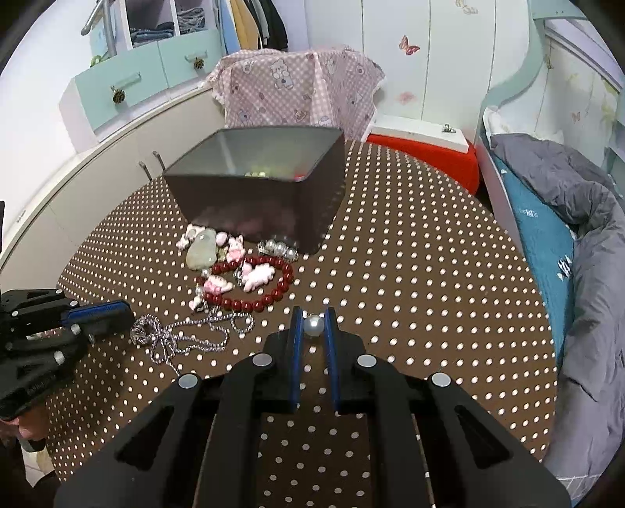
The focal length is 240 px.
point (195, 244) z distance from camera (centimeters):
20
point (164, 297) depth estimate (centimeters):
17
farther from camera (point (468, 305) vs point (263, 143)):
point (263, 143)
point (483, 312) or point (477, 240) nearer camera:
point (483, 312)
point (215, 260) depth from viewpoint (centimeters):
19
